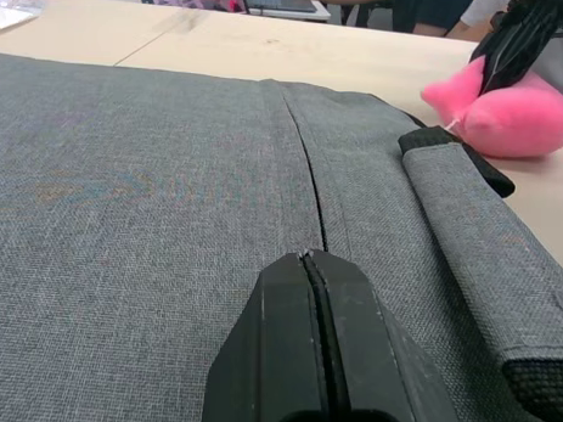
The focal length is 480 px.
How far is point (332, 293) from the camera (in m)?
0.073
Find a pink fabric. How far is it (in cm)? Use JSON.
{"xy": [521, 121], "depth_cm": 30.6}
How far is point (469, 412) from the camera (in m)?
0.085
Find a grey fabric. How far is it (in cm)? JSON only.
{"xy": [531, 311], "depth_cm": 9.1}
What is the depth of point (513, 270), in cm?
10.2
